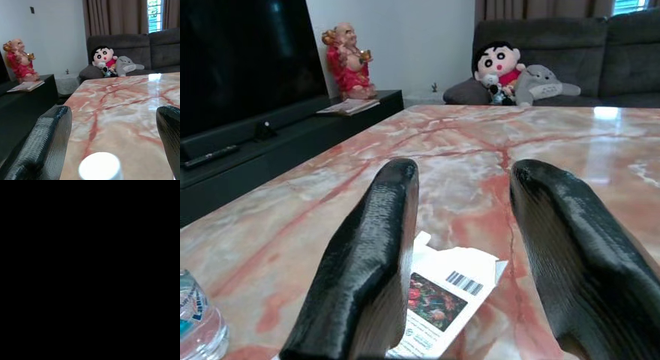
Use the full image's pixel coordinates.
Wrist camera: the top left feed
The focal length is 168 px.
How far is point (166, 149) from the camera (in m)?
0.091
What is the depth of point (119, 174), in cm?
11.8
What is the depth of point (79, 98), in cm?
64.3
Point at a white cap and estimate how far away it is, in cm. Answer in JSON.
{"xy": [100, 172], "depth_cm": 11.6}
